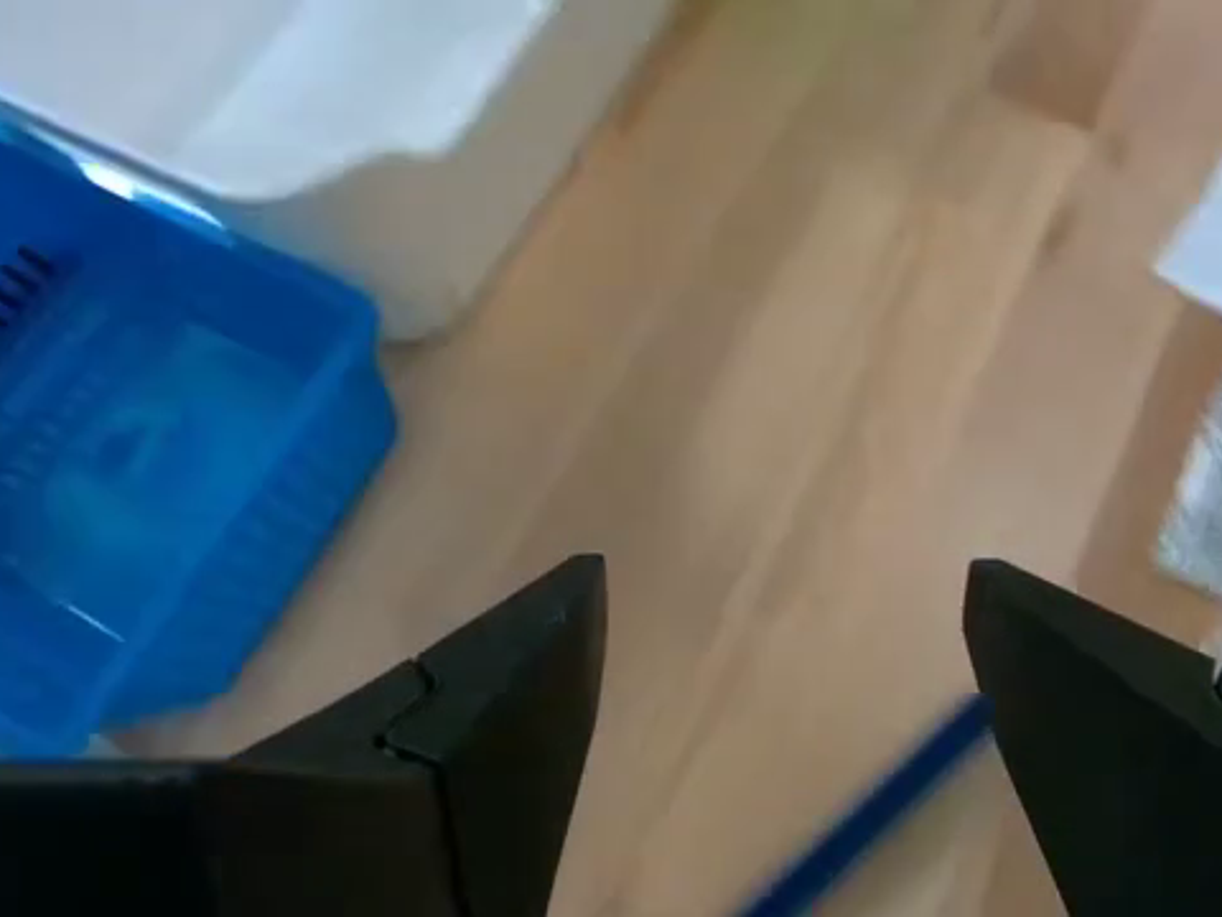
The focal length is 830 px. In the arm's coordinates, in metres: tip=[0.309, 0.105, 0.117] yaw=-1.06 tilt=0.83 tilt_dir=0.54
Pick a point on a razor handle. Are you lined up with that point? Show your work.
Razor handle: at (877, 808)
Spot straight below the gripper: (769, 744)
Offset right in the picture ≈ 0.025 m
Offset up in the picture ≈ -0.016 m
Picture right, in the arm's axes = (cos(yaw), sin(yaw)) = (cos(-1.06), sin(-1.06)) = (0.489, -0.872)
Picture up, in the arm's axes = (-sin(yaw), cos(yaw)) = (0.872, 0.489)
Move = offset right * picture right + offset up * picture up = 0.025 * (0.489, -0.872) + (-0.016) * (0.872, 0.489) = (-0.002, -0.030) m
New position = tip + move = (0.309, 0.105) + (-0.002, -0.030) = (0.307, 0.075) m
Length of the move = sqrt((-0.002)^2 + (-0.030)^2) = 0.030 m
Lined up (within 0.02 m)? 0.030 >= 0.02, so no
